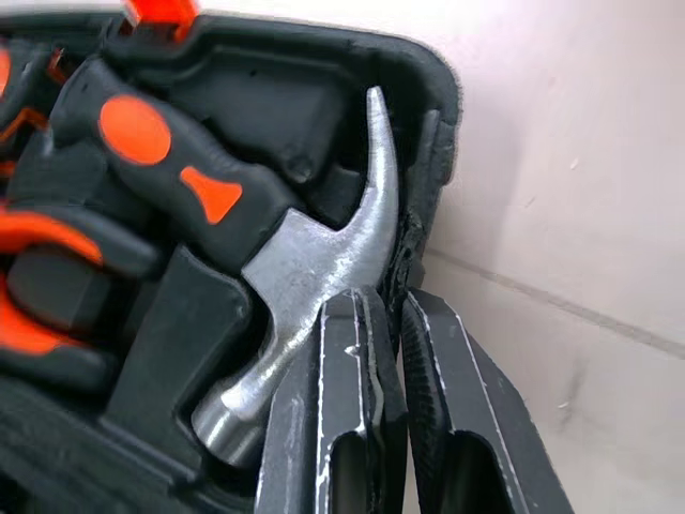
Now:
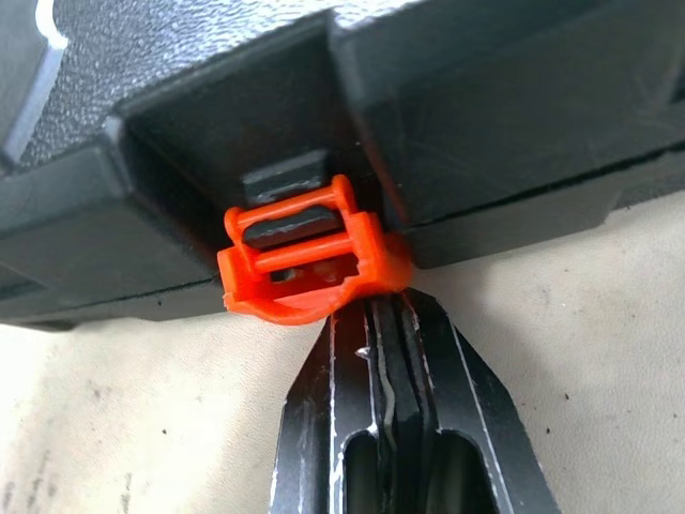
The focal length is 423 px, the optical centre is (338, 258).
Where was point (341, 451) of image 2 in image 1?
moved
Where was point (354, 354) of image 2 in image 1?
on the gripper
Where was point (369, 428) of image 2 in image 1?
moved
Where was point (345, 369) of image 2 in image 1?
on the gripper
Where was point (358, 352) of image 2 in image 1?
on the gripper
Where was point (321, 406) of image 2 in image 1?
on the gripper
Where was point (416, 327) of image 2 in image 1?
on the gripper
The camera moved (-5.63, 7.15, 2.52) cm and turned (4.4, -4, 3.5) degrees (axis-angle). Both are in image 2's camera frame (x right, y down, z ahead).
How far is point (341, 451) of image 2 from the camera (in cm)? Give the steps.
Match in image 1: it moved, so can't triangulate
Depth ≈ 5.6 cm
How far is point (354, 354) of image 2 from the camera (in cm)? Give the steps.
Match in image 1: it moves with the camera, so can't triangulate
Depth ≈ 6.9 cm
